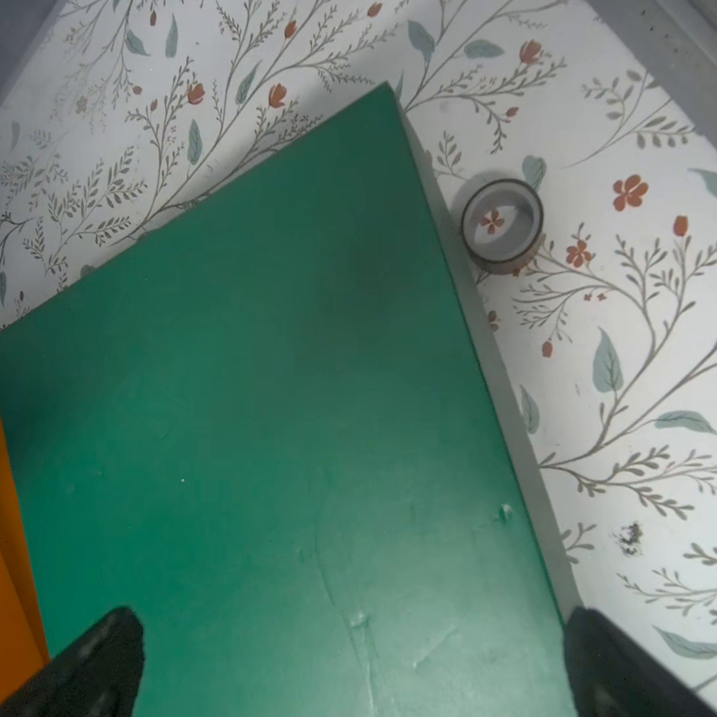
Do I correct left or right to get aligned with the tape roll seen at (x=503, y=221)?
right
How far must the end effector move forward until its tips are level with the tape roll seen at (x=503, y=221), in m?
Something like 0.206 m.
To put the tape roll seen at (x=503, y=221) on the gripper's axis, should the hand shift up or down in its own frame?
You'd move up.
